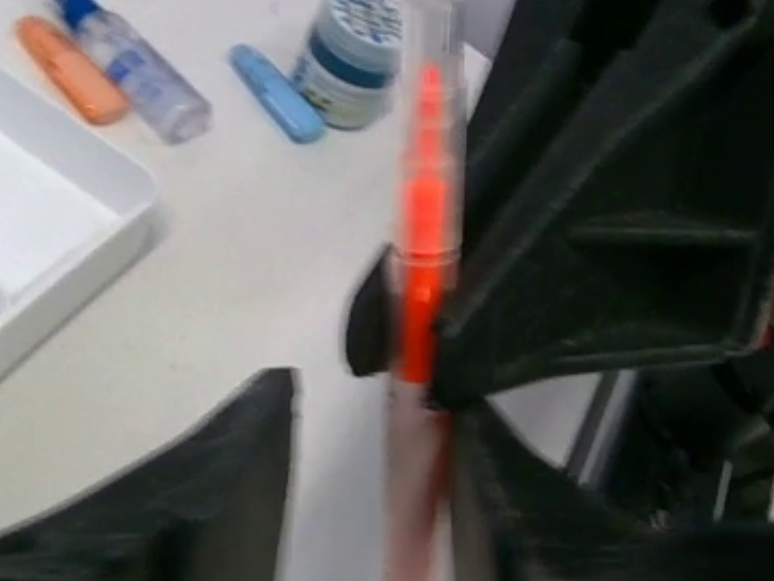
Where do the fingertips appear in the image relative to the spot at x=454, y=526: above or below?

above

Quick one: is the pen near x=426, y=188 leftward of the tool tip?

no

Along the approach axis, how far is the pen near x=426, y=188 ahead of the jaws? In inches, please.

0.3 in

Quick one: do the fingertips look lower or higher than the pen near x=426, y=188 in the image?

lower

